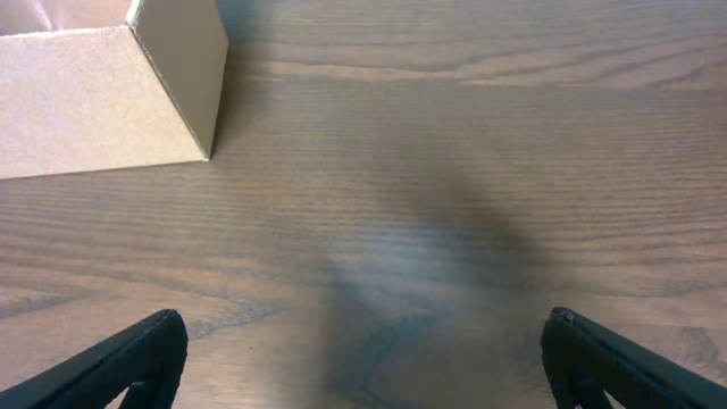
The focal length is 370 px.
How would you describe where the box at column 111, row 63 is, relative to the fingers, on all three gripper axes in centimeters? 12.3 centimeters to the left; 5.9 centimeters up; 11.9 centimeters forward
